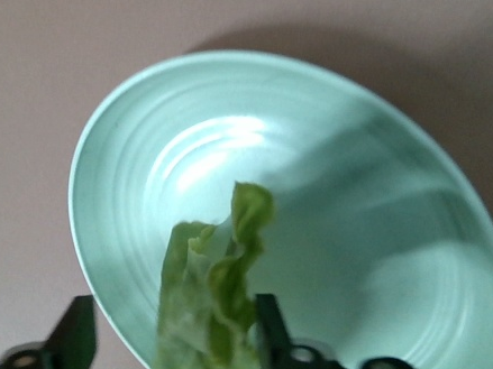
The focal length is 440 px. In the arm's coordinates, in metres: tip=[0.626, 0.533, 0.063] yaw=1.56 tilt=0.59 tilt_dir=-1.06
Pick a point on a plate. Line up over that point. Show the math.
Plate: pixel (382, 220)
Where the gripper would land: (175, 312)
Error right in the image ≈ 0.062 m
Error up in the image ≈ 0.029 m
Image right, in the arm's axes = (cos(yaw), sin(yaw)) = (cos(1.56), sin(1.56)) = (0.011, 1.000)
Image up, in the arm's axes = (-sin(yaw), cos(yaw)) = (-1.000, 0.011)
Move = error right · image right + error up · image up = 0.062 · (0.011, 1.000) + 0.029 · (-1.000, 0.011) = (-0.028, 0.062) m
New position = tip + move = (0.626, 0.533) + (-0.028, 0.062) = (0.598, 0.595) m
Distance to move = √((-0.028)² + 0.062²) = 0.068 m
Lined up to begin with (within 0.02 m)? 0.068 ≥ 0.02, so no
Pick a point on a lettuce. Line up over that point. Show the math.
Lettuce: pixel (211, 321)
Where the gripper would land: (175, 312)
Error right in the image ≈ 0.016 m
Error up in the image ≈ 0.003 m
Image right, in the arm's axes = (cos(yaw), sin(yaw)) = (cos(1.56), sin(1.56)) = (0.011, 1.000)
Image up, in the arm's axes = (-sin(yaw), cos(yaw)) = (-1.000, 0.011)
Move = error right · image right + error up · image up = 0.016 · (0.011, 1.000) + 0.003 · (-1.000, 0.011) = (-0.003, 0.016) m
New position = tip + move = (0.626, 0.533) + (-0.003, 0.016) = (0.623, 0.549) m
Distance to move = √((-0.003)² + 0.016²) = 0.016 m
Lined up to begin with (within 0.02 m)? 0.016 < 0.02, so yes
